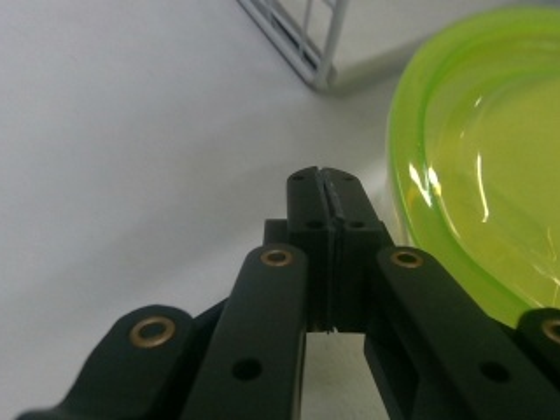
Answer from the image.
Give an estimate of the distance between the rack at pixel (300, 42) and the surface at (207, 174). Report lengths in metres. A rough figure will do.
0.07 m.
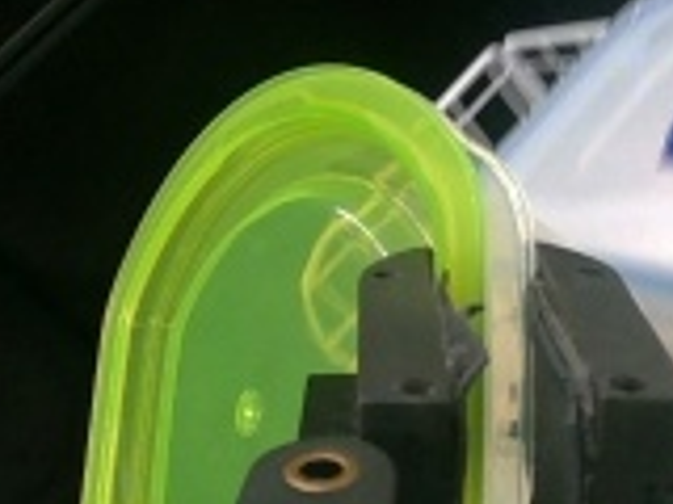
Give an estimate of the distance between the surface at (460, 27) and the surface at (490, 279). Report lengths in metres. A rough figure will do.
1.29 m.
